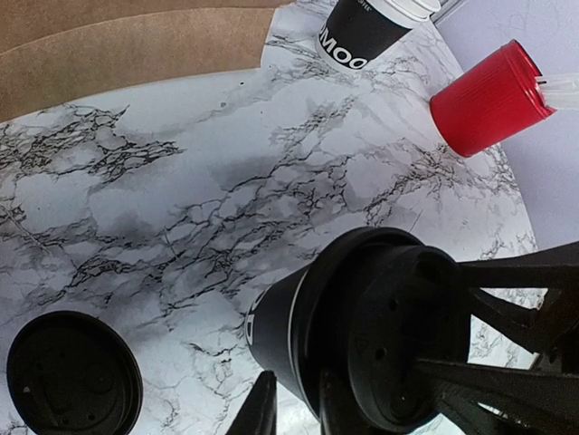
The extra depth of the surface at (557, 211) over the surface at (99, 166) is 26 cm.
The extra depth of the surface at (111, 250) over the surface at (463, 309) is 5 cm.
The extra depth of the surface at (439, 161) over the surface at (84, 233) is 19 cm.
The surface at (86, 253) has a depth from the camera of 16 cm.
